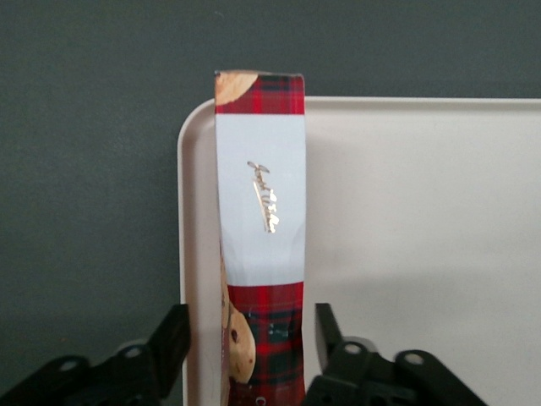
Check the wrist cam and decide if the hand goes up or down to aim at the red cookie box at (260, 254).
a) down
b) up
b
Tell me the sideways offset of the red cookie box at (260, 254) relative to the end effector.
Right: 7 millimeters.
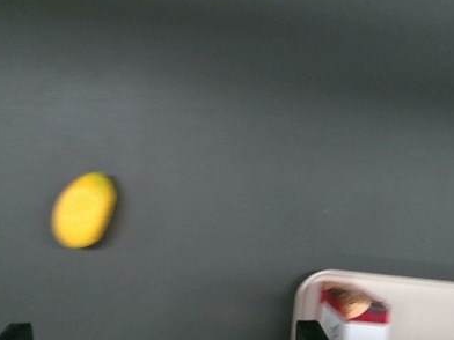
Tell me the sideways offset of the lemon at (83, 209) relative to the end effector.
a) right: 100 millimeters
b) left: 100 millimeters
b
